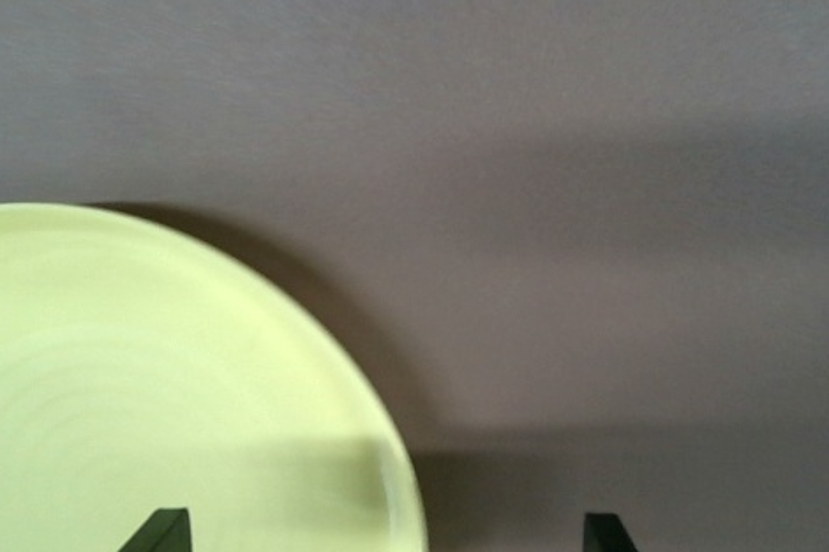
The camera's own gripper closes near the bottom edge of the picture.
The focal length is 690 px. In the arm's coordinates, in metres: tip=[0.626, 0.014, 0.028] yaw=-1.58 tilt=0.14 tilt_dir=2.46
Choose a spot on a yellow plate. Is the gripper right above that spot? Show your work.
Yellow plate: at (85, 372)
Going straight down, the gripper lands at: (402, 503)
Error right in the image ≈ -0.085 m
Error up in the image ≈ 0.031 m
Image right, in the arm's axes = (cos(yaw), sin(yaw)) = (cos(-1.58), sin(-1.58)) = (-0.009, -1.000)
Image up, in the arm's axes = (-sin(yaw), cos(yaw)) = (1.000, -0.009)
Move = error right × image right + error up × image up = -0.085 × (-0.009, -1.000) + 0.031 × (1.000, -0.009) = (0.032, 0.085) m
Goal = tip + move = (0.626, 0.014) + (0.032, 0.085) = (0.658, 0.099) m
Length of the move = √(0.032² + 0.085²) = 0.091 m
Lined up (within 0.02 m)? 0.091 ≥ 0.02, so no
